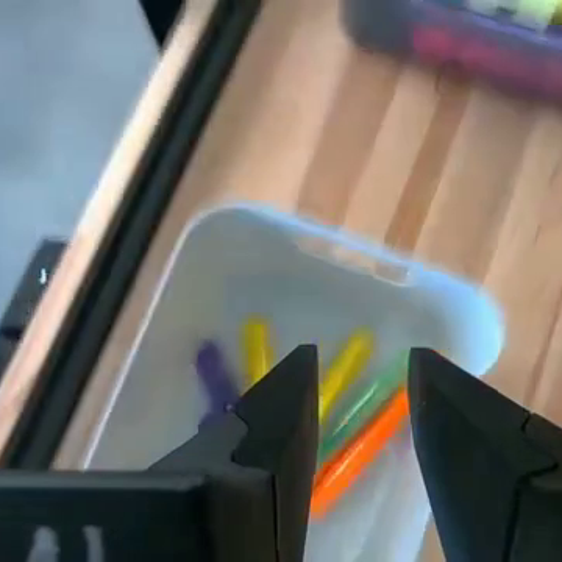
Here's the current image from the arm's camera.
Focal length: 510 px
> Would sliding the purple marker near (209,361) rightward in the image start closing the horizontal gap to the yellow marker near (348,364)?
yes
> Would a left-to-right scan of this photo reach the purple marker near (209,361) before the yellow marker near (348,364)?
yes
